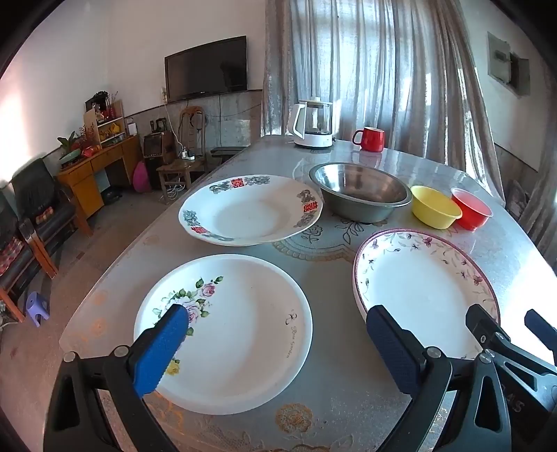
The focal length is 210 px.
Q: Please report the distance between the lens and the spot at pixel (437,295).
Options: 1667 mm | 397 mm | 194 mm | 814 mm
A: 194 mm
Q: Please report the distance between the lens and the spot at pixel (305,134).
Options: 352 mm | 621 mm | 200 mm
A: 621 mm
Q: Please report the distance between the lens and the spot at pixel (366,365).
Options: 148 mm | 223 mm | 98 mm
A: 148 mm
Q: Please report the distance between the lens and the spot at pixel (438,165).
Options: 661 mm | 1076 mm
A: 661 mm
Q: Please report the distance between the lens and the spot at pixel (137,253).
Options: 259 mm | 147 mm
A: 259 mm
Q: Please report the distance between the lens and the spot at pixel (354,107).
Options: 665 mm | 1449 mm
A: 1449 mm
